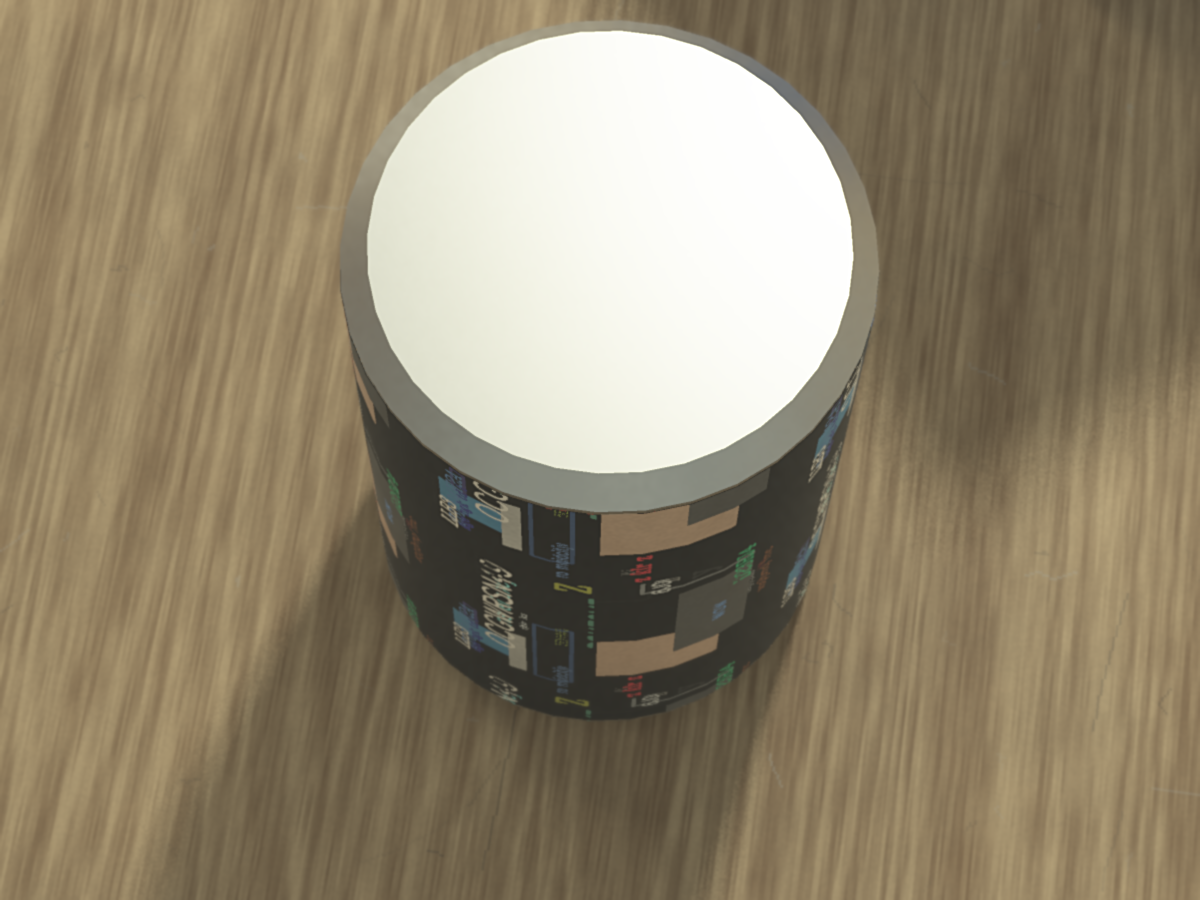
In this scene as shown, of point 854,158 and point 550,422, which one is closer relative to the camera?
point 550,422

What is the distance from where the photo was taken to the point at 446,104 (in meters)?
0.417

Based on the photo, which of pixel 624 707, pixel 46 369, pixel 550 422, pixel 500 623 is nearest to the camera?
pixel 550 422

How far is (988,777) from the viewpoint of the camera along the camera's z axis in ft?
1.630

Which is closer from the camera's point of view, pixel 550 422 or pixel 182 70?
pixel 550 422

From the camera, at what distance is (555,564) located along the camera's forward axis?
1.385ft

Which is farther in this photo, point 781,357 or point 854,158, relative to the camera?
point 854,158

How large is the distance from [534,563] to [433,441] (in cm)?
3.1

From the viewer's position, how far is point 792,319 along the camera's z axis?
406 mm

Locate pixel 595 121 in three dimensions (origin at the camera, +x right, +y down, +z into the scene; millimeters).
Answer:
(-1, -45, 416)

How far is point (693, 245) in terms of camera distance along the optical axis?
41.0 centimetres

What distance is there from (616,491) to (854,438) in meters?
0.126

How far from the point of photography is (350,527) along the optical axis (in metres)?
0.511

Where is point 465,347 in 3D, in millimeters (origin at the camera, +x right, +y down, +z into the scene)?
(-18, -14, 404)

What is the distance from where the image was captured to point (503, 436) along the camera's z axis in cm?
39.9

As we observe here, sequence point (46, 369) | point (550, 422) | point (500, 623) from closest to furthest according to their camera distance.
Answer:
point (550, 422) → point (500, 623) → point (46, 369)

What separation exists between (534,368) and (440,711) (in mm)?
112

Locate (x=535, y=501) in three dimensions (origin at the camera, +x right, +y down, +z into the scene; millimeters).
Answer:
(-9, 7, 400)

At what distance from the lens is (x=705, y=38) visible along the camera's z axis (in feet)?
1.394

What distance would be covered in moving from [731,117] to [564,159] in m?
0.024

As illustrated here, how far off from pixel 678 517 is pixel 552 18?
0.548 ft

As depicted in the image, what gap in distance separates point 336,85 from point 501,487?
0.161 m

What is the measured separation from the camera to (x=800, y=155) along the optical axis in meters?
0.415
